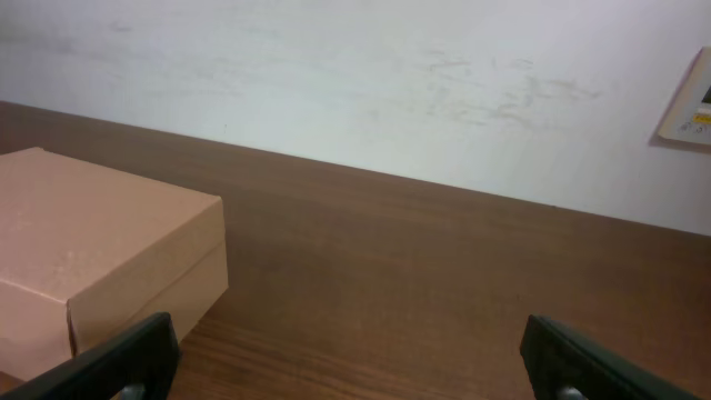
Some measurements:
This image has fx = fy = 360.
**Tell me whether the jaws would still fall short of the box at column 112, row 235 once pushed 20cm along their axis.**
No.

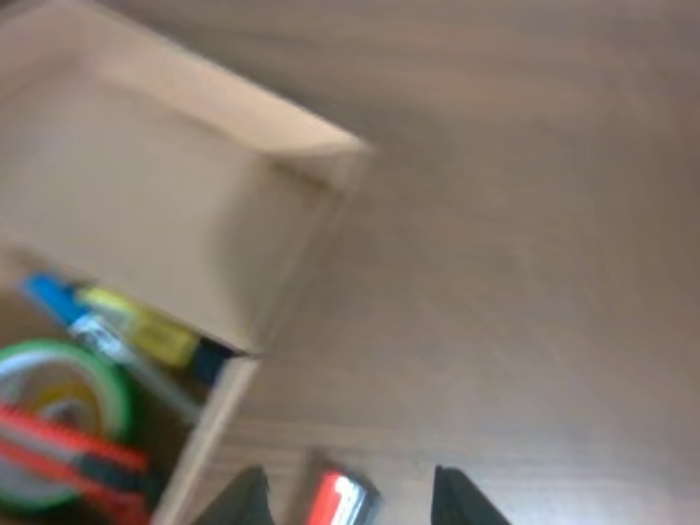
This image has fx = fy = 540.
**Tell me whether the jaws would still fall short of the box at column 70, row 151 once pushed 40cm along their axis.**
No.

